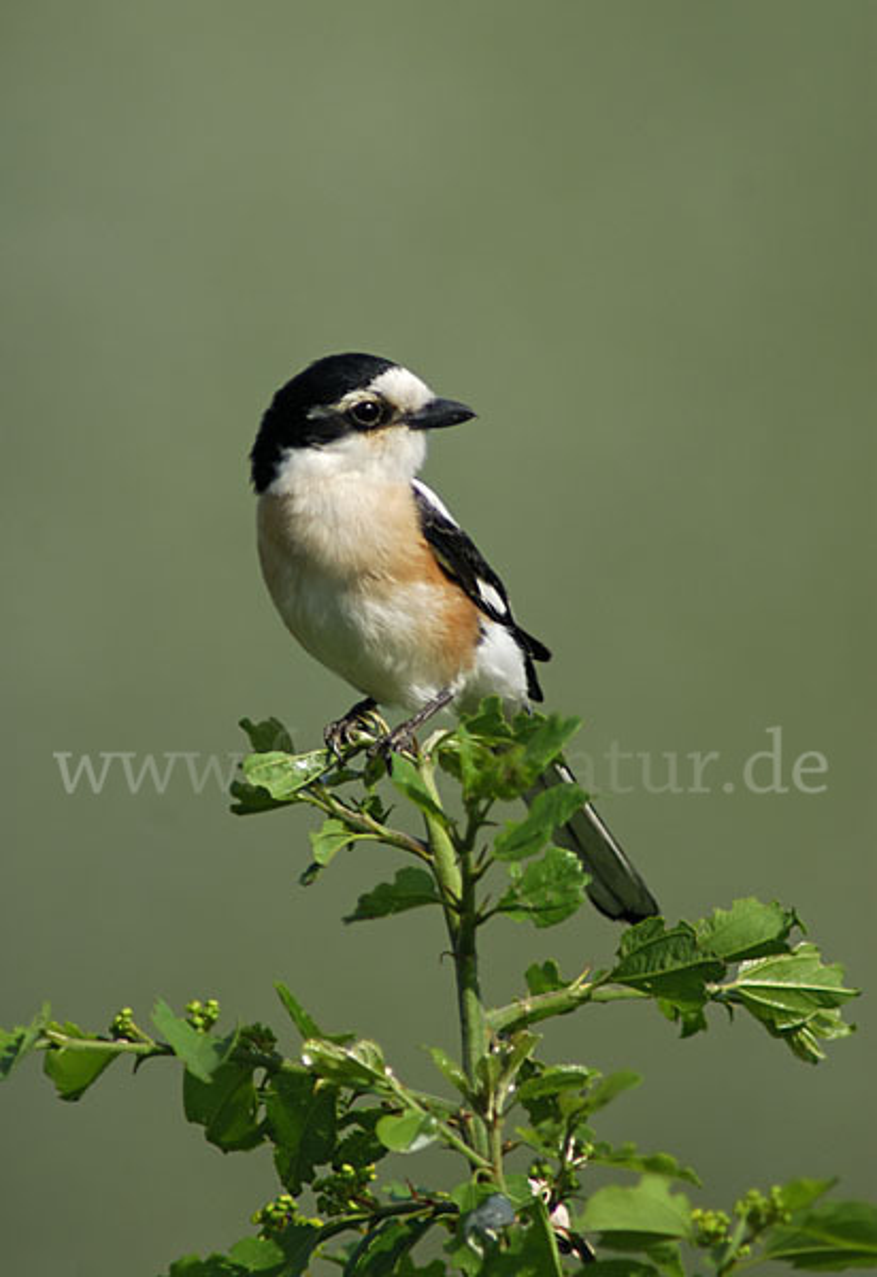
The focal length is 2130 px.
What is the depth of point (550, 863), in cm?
30.5
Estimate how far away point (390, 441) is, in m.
0.520
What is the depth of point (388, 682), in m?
0.509
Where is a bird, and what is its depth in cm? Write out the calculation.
Position in the image: (399, 573)
Opposite edges: (288, 382), (616, 918)
Size in the image = √((616 - 288)² + (918 - 382)²) = 628 px
True size ≈ 15.2 cm
Distance = focal length · true size / size in the image = 2130 · 15.2 / 628 = 51.6 cm
